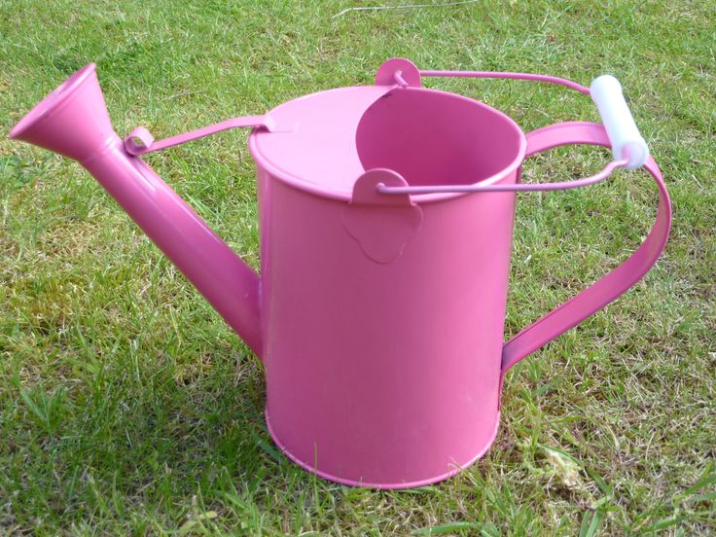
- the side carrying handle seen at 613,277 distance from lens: 31.2 inches
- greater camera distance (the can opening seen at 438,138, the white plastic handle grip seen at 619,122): the can opening
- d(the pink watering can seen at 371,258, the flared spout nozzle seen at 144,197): 5.7 inches
